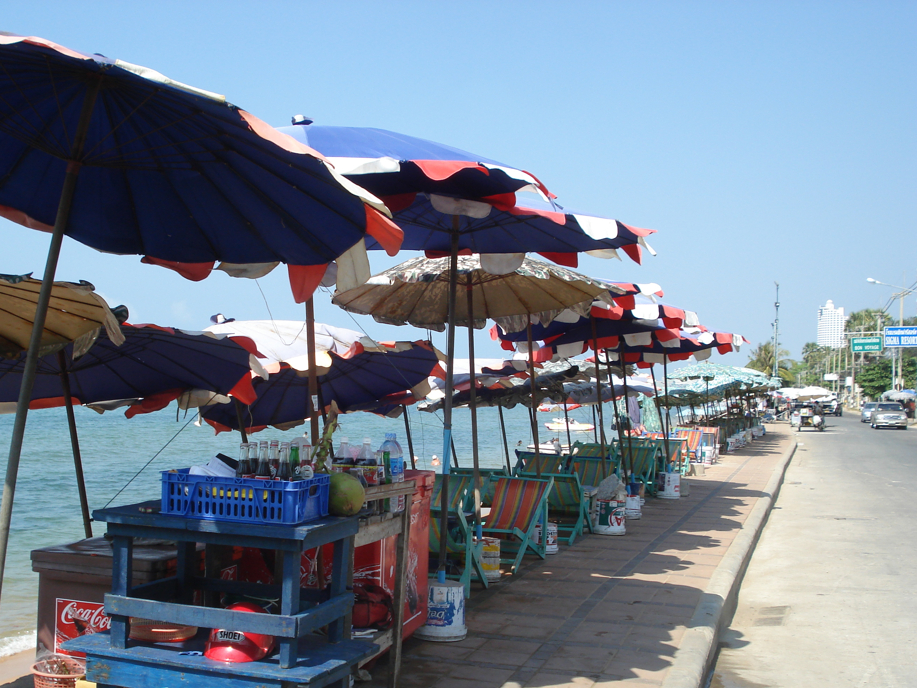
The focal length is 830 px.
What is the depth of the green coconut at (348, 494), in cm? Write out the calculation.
Edges: (345, 472), (345, 516)
Actual span: about 18.1 cm
Span in pixels = 516 - 472 = 44 px
Depth = focal length * actual span / span in pixels = 830 * 18.1 / 44 = 341.4 cm
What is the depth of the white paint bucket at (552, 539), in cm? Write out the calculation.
Edges: (551, 521), (551, 554)
Actual span: about 33.9 cm
Span in pixels = 554 - 521 = 33 px
Depth = focal length * actual span / span in pixels = 830 * 33.9 / 33 = 852.6 cm
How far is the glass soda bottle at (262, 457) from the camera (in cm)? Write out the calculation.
Edges: (262, 440), (262, 478)
Actual span: about 15.6 cm
Span in pixels = 478 - 440 = 38 px
Depth = focal length * actual span / span in pixels = 830 * 15.6 / 38 = 340.7 cm
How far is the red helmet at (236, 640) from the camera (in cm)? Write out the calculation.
Edges: (206, 641), (274, 641)
Actual span: about 26.2 cm
Span in pixels = 274 - 206 = 68 px
Depth = focal length * actual span / span in pixels = 830 * 26.2 / 68 = 319.8 cm
